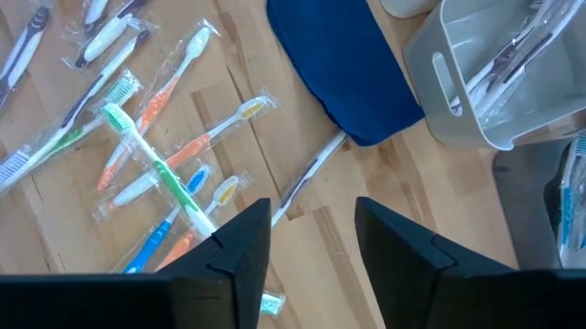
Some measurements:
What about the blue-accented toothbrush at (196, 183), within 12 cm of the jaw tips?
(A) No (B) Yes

(A) No

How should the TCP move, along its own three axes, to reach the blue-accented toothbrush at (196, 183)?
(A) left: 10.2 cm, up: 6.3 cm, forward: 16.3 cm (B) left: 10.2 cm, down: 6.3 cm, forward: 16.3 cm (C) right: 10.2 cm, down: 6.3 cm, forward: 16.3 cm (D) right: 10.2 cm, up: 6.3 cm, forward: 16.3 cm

(B) left: 10.2 cm, down: 6.3 cm, forward: 16.3 cm

